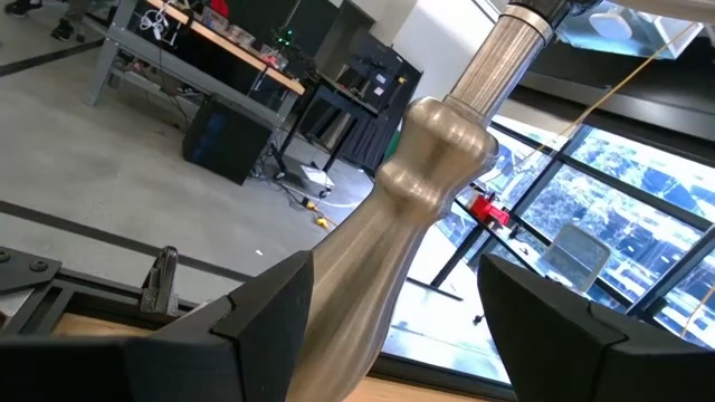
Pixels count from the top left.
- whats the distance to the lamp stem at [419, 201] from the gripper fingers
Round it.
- 0.03 m
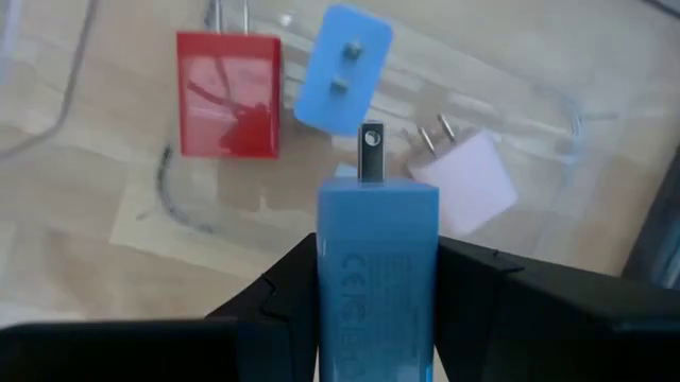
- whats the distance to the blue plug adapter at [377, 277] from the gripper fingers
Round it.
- 0.03 m
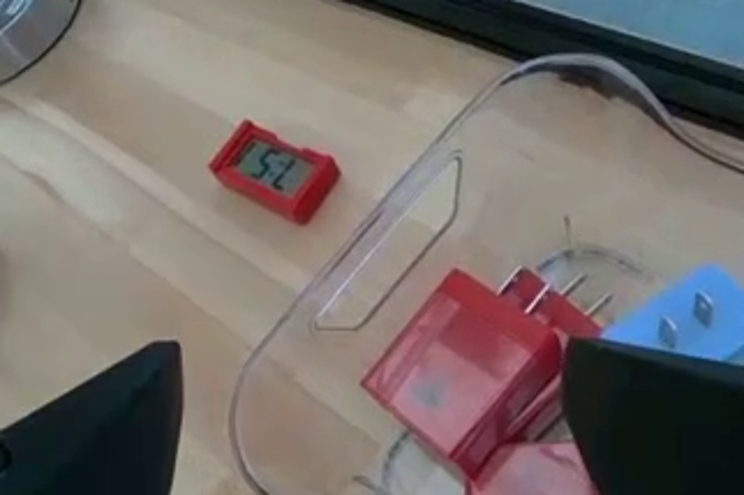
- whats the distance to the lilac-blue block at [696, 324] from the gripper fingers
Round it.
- 0.17 m
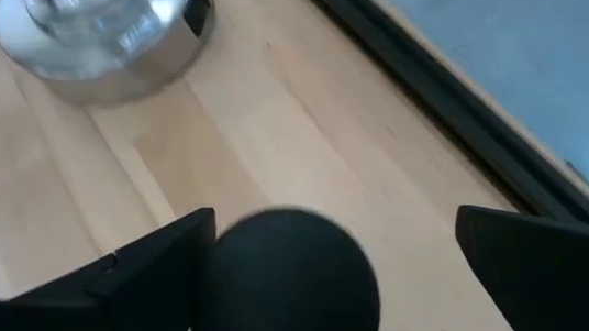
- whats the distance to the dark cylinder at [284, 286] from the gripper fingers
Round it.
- 0.03 m
